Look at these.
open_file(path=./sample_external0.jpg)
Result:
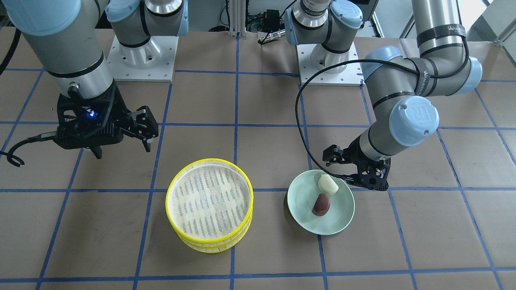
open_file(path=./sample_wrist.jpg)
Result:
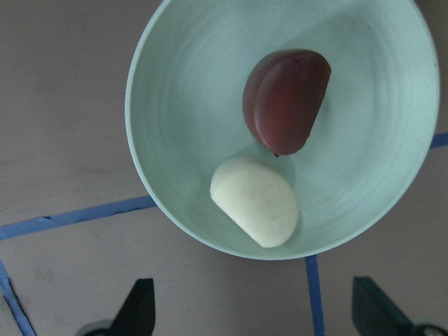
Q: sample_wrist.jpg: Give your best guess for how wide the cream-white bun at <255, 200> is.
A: 4.2 cm
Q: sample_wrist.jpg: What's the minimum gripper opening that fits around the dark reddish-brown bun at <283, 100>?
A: 4.6 cm
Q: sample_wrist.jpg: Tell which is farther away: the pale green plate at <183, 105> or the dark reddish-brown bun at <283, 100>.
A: the pale green plate
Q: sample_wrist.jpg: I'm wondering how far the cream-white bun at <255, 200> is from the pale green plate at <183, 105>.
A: 7.8 cm
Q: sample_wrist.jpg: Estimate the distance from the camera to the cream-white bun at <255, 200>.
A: 20.1 cm
